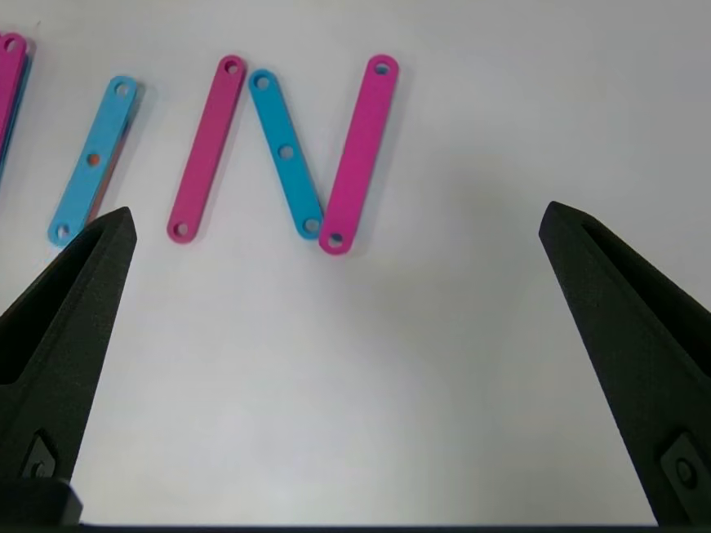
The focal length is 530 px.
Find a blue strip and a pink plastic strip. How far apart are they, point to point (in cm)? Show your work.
Blue strip: pixel (295, 176), depth ≈ 32.8 cm
Pink plastic strip: pixel (207, 146), depth ≈ 33.9 cm
Difference across the image ≈ 5.9 cm
Depth difference = 33.9 − 32.8 = 1.1 cm
Distance = √(difference across the image² + depth difference²) = √(5.9² + 1.1²) = 6.0 cm
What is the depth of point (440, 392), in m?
0.301
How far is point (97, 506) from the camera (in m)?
0.310
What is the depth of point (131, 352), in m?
0.326
